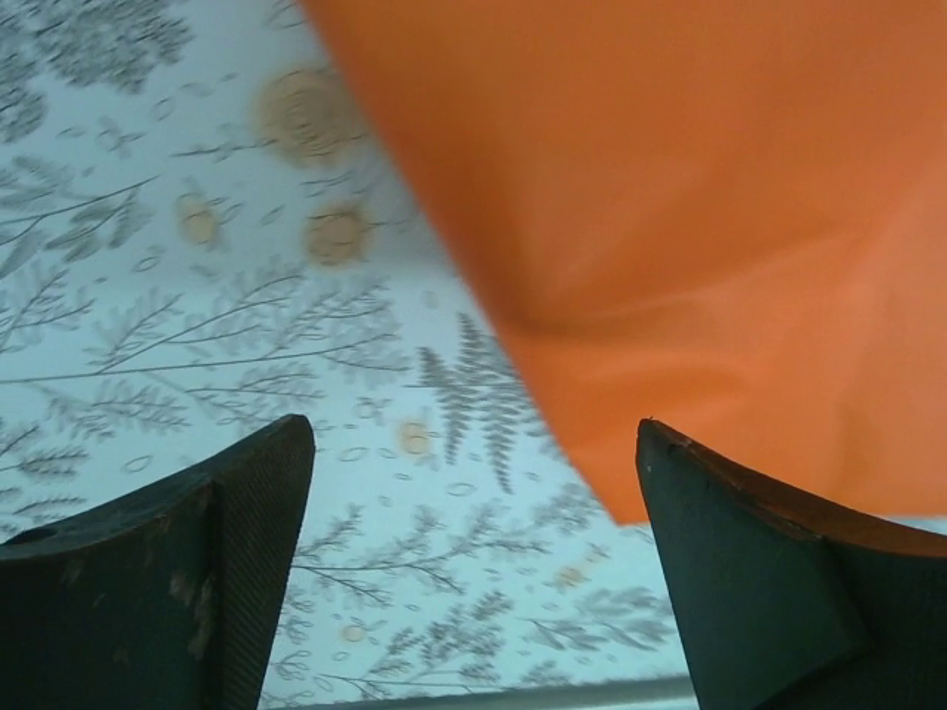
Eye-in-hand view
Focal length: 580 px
Suppose the image is mirrored so that its left and right trade places. Is the fern-print cloth located at (222, 262) then on the right or left side? Answer: right
Measured horizontally, which side edge of the photo is a shorter distance from the orange paper located at (685, 195): left or right? Answer: right
If arms enter from the left and right edges of the photo and the nearer arm always does the grasp, should the left arm take the fern-print cloth located at (222, 262)? Answer: yes
